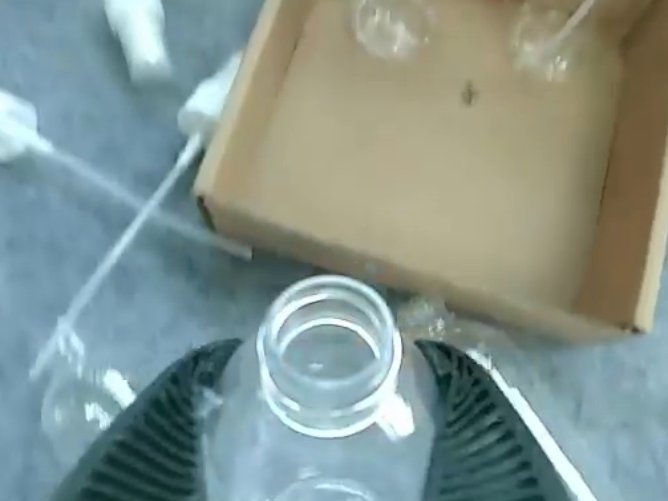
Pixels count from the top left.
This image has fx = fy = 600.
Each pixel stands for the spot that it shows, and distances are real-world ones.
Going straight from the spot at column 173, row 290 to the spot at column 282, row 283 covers 4.1 centimetres.
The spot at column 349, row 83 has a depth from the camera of 25.3 centimetres.
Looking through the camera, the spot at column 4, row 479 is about 20.8 centimetres away.
